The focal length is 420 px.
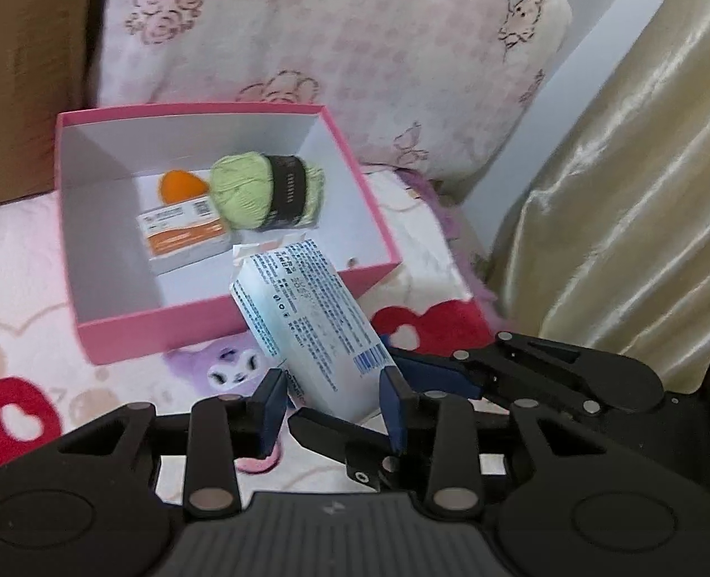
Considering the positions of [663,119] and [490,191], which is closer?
[663,119]

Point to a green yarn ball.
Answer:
(266, 191)

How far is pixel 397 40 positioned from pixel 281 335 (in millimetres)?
396

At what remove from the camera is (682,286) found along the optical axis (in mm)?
617

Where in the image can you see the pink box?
(148, 337)

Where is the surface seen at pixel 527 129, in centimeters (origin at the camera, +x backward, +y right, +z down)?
(-90.1, 42.2, -38.2)

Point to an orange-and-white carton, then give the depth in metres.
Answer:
(185, 226), 0.374 metres

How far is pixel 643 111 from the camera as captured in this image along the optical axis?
21.29 inches

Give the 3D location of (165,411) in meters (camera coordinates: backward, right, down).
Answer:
(-0.329, -0.164, 0.109)

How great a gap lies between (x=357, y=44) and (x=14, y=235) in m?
0.410

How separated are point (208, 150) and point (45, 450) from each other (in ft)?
1.360

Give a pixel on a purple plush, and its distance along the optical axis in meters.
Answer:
[227,370], 0.337 meters

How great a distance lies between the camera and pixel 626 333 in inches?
28.25

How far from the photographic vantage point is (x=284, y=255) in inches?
6.40

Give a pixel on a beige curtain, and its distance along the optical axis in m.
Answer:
(661,161), 0.586 m

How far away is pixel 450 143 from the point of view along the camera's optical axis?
58.4 centimetres

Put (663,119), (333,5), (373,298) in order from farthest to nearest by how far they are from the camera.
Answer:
(663,119)
(373,298)
(333,5)

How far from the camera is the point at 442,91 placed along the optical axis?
19.47 inches

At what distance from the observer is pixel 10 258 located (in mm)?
300

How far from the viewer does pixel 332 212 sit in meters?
0.460

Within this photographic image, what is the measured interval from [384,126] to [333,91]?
0.097 meters

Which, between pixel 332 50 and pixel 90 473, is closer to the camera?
pixel 90 473
